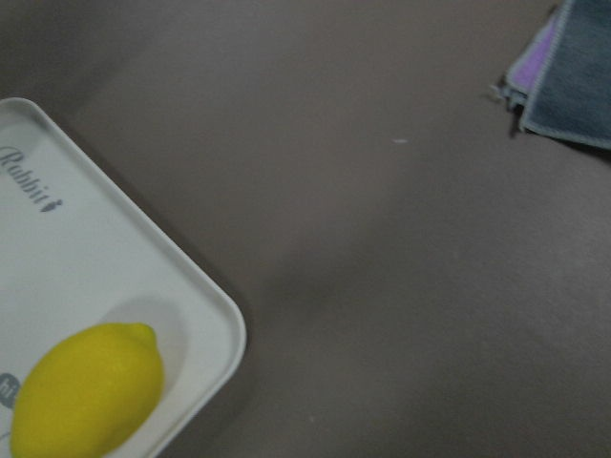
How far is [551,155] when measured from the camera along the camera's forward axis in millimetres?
304

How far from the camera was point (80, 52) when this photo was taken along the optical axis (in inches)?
15.37

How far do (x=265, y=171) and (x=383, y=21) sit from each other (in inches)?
6.38

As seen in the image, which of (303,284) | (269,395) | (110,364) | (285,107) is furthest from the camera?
(285,107)

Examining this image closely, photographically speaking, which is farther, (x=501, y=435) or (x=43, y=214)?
(x=43, y=214)

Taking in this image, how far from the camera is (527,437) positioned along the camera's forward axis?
247 mm

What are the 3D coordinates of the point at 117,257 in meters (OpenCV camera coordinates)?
(-0.135, 0.021, 0.315)

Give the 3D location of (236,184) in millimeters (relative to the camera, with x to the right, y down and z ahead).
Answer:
(-52, -32, 325)

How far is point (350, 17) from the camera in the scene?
0.368m

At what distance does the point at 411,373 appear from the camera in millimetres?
266

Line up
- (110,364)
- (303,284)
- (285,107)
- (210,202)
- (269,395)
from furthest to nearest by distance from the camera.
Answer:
1. (285,107)
2. (210,202)
3. (303,284)
4. (269,395)
5. (110,364)

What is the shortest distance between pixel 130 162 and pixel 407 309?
23.4cm

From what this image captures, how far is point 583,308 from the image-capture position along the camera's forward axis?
267 millimetres

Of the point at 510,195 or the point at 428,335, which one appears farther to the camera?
the point at 510,195

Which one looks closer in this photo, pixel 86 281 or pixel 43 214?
pixel 86 281

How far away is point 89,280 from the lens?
1.022ft

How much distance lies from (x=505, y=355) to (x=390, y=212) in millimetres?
113

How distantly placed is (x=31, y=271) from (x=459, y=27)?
0.375 meters

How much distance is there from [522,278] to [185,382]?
0.729ft

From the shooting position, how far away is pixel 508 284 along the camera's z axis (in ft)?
0.910

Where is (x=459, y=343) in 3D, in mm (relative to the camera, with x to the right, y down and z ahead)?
(93, 70, 269)

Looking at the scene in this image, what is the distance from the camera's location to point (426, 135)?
0.321m

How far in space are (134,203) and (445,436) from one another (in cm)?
25.4
